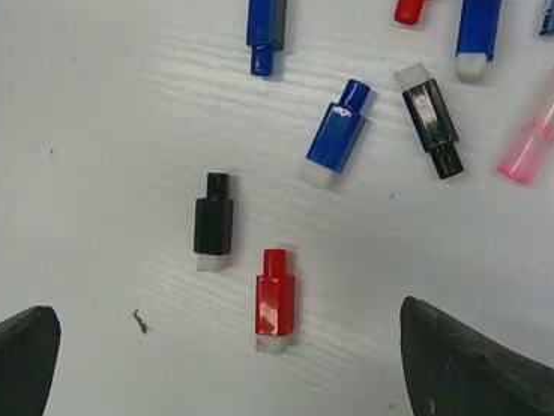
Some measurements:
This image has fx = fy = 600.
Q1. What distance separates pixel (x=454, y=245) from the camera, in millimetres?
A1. 215 millimetres.

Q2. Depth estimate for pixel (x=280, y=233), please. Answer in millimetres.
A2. 238 millimetres.

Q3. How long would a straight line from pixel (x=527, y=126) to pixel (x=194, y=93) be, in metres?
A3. 0.13 metres.

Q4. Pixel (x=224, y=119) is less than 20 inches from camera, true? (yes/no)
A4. Yes.

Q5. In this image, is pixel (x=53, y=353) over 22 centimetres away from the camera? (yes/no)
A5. No.

